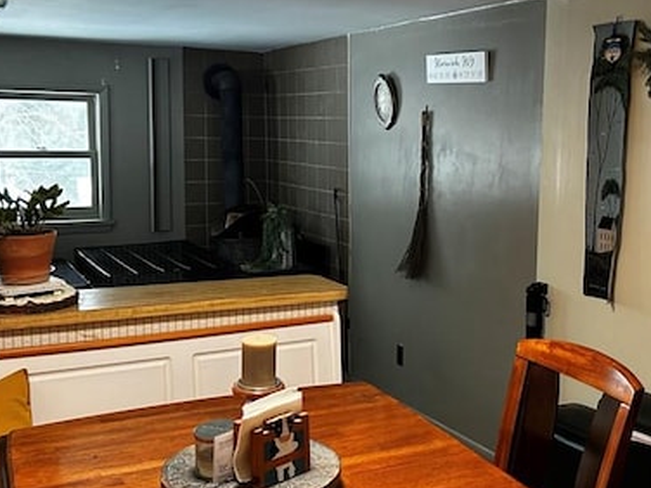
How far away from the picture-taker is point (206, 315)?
109 inches

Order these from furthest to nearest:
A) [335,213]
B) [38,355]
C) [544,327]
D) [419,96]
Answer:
[335,213] > [419,96] > [544,327] > [38,355]

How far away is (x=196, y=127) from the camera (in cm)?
622

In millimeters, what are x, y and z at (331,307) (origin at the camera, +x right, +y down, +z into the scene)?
(25, 233, 2967)

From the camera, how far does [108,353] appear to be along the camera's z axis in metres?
2.62

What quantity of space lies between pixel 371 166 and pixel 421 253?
0.73 m

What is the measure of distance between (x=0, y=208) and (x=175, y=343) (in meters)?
0.69

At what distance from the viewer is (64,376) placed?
2564 mm

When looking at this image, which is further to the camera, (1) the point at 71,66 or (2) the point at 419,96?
(1) the point at 71,66

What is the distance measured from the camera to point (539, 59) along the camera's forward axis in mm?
3337

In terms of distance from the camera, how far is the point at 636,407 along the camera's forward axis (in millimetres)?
1643

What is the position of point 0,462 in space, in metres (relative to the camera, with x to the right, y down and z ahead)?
(-0.71, 0.48, 1.84)

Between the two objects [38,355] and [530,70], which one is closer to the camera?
[38,355]

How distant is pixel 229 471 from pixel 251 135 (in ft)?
16.4

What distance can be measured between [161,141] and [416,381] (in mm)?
2901

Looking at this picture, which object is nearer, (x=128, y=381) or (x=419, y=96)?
(x=128, y=381)

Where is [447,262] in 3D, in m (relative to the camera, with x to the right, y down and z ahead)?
(0.62, 0.09, 4.05)

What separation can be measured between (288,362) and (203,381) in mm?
310

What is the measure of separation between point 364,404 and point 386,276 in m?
2.49

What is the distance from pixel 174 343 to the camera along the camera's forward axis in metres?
2.71

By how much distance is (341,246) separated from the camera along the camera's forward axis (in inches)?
203

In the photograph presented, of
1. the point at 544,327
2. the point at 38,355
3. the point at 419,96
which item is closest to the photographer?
the point at 38,355

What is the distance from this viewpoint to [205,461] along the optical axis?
1.61m
